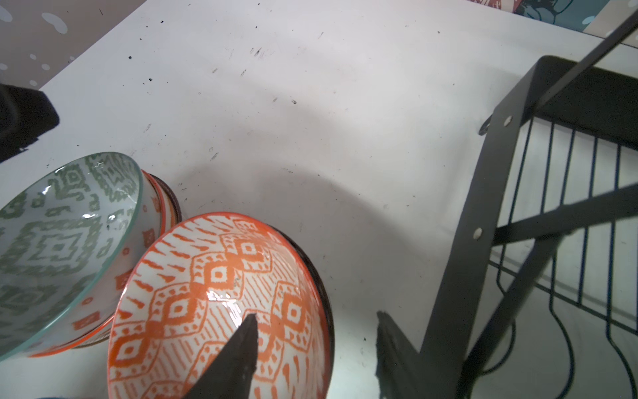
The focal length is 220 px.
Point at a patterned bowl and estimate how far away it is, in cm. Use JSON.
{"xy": [80, 225], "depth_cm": 17.5}
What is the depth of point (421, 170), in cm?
22.7
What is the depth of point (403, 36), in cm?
29.7
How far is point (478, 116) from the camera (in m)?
0.25
